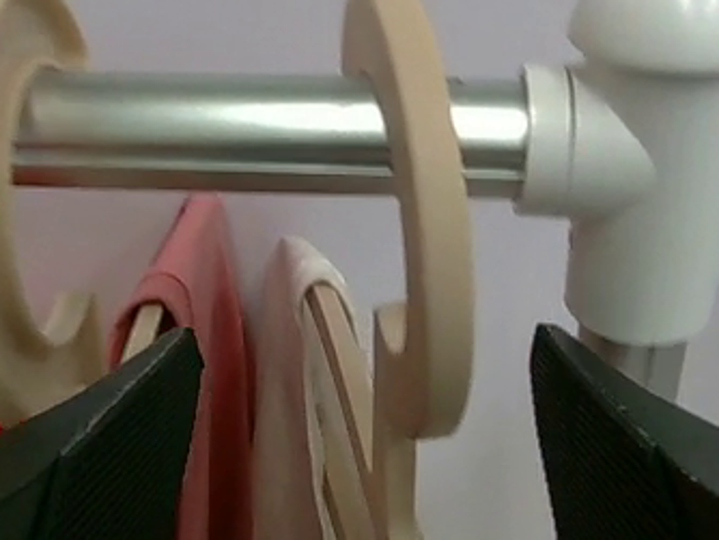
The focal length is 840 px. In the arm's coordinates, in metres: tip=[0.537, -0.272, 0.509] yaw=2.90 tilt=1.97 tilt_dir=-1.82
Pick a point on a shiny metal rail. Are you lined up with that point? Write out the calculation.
Shiny metal rail: at (304, 134)
Spot straight below the gripper: (360, 347)
Offset right in the picture ≈ -0.008 m
Offset up in the picture ≈ 0.003 m
Picture right, in the arm's axes = (cos(yaw), sin(yaw)) = (cos(2.90), sin(2.90)) = (-0.971, 0.239)
Picture up, in the arm's axes = (-sin(yaw), cos(yaw)) = (-0.239, -0.971)
Move = offset right * picture right + offset up * picture up = -0.008 * (-0.971, 0.239) + 0.003 * (-0.239, -0.971) = (0.007, -0.005) m
New position = tip + move = (0.537, -0.272) + (0.007, -0.005) = (0.544, -0.277) m
Distance to move = sqrt(0.007^2 + (-0.005)^2) = 0.009 m
Lined up (within 0.02 m)? 0.009 < 0.02, so yes
